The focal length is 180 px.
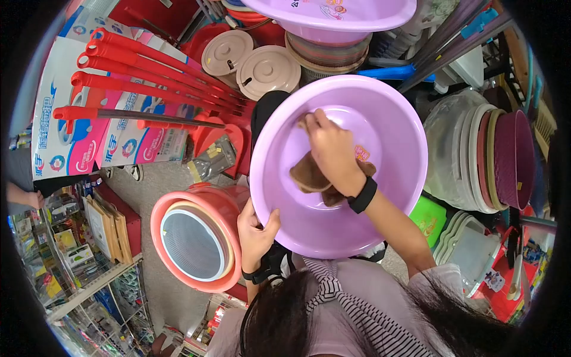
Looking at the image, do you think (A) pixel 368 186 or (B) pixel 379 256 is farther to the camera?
(B) pixel 379 256

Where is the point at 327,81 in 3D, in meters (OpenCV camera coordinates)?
(0.059, -0.129, 0.219)

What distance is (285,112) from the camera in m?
0.232

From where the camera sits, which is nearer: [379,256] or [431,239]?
[379,256]

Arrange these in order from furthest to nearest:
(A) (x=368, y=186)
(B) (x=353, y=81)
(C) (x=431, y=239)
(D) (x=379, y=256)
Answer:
(C) (x=431, y=239) > (D) (x=379, y=256) > (A) (x=368, y=186) > (B) (x=353, y=81)

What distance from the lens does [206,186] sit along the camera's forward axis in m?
0.557

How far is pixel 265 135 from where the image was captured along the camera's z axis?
24.0 cm

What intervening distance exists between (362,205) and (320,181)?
0.109m

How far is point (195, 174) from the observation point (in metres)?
0.833

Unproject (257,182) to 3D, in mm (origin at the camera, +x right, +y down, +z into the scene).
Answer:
(-38, 9, 263)

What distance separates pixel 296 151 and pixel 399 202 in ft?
0.806

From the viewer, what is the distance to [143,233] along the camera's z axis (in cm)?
95.9

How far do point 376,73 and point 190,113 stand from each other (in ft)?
2.722

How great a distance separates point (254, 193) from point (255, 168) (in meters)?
0.039

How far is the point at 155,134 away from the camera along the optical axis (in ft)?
1.847

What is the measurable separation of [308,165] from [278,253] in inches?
7.14

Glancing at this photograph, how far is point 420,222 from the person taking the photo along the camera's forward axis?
0.537m

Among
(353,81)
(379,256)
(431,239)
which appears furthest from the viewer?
(431,239)

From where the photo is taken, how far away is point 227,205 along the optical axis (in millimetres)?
548

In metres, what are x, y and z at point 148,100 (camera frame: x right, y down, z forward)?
(-0.441, -0.247, 0.431)

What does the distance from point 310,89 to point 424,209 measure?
0.629m

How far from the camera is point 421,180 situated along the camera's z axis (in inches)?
11.00
